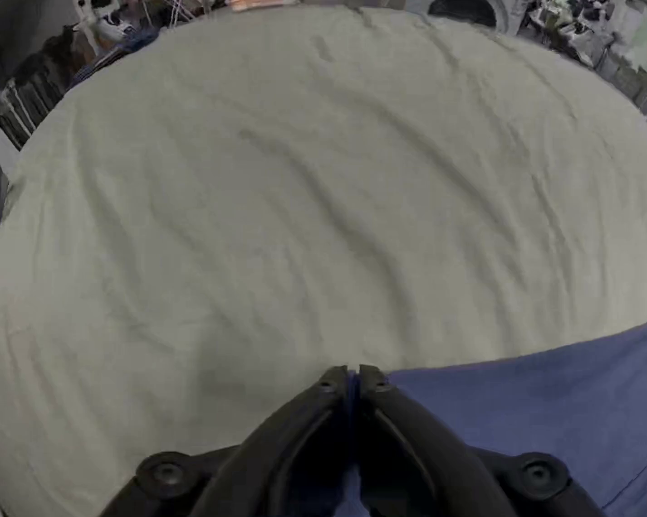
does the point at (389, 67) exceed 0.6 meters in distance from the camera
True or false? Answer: False.
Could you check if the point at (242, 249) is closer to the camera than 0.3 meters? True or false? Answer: True.
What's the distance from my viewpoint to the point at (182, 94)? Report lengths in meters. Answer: 0.235
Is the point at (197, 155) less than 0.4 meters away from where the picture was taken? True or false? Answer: True.
